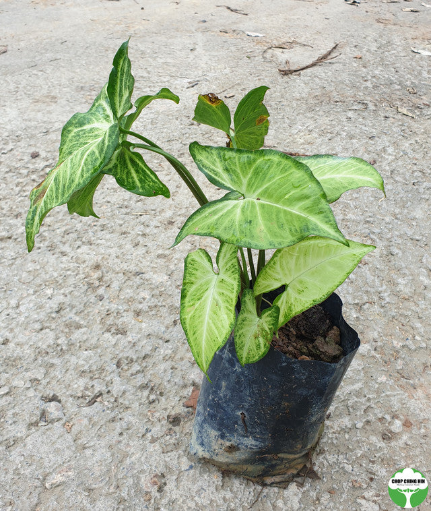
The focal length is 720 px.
**Width across the variegated leaf at (259, 200), please. Answer in millimeters. Answer in a sentence.**
The variegated leaf at (259, 200) measures 73 mm across.

**Estimate, in the real 3D scene, the distance from the variegated leaf at (259, 200) to the green stem at (174, 164). Answer in millimeters. Answer in a sentence.**
In the real scene, the variegated leaf at (259, 200) and the green stem at (174, 164) are separated by 94 mm, point to point.

